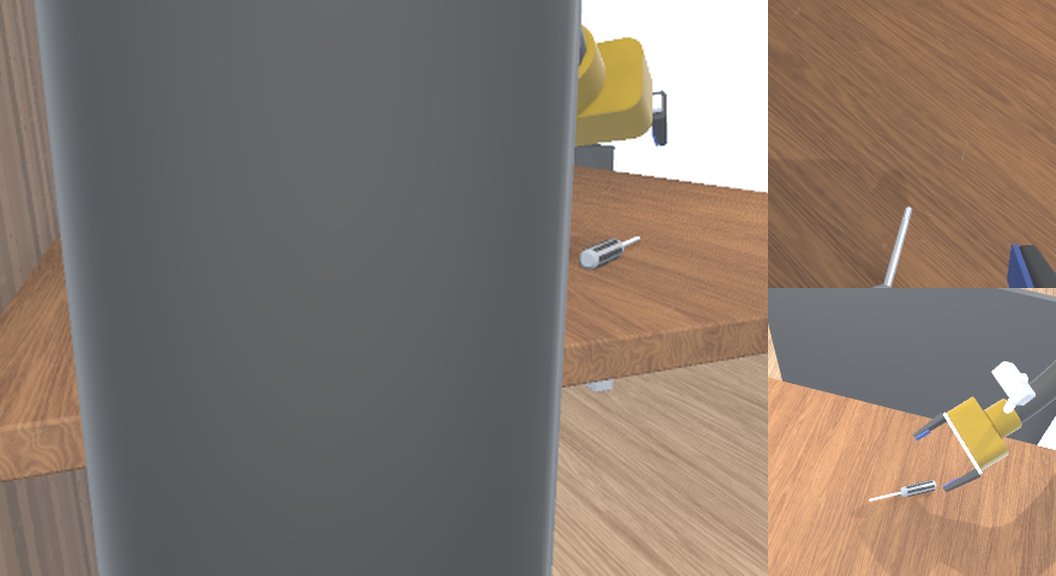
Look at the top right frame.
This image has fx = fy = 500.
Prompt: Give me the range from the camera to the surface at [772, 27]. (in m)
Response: 0.43

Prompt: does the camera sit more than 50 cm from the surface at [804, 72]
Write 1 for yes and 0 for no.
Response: 0

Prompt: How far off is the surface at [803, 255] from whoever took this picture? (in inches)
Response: 11

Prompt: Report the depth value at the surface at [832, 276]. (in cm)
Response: 28

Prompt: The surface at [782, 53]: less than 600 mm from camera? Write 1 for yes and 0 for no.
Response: 1

